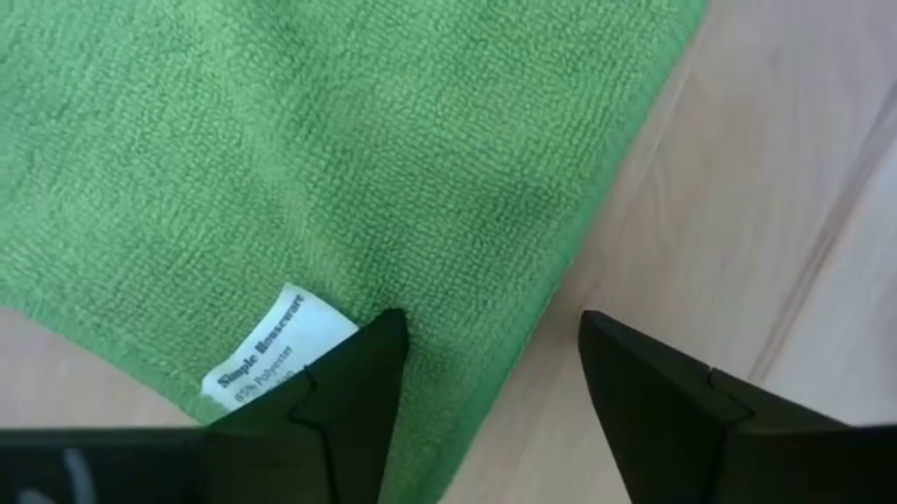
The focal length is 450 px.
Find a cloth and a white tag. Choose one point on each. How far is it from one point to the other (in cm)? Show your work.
Cloth: pixel (359, 149), depth ≈ 9.7 cm
White tag: pixel (303, 328), depth ≈ 10.1 cm
Gap in the image plane ≈ 4.1 cm
Depth gap = 10.1 − 9.7 = 0.4 cm
Straight-line distance = √(gap in the image plane² + depth gap²) = √(4.1² + 0.4²) = 4.1 cm
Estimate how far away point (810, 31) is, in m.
0.087
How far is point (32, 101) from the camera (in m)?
0.092
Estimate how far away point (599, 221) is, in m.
0.097
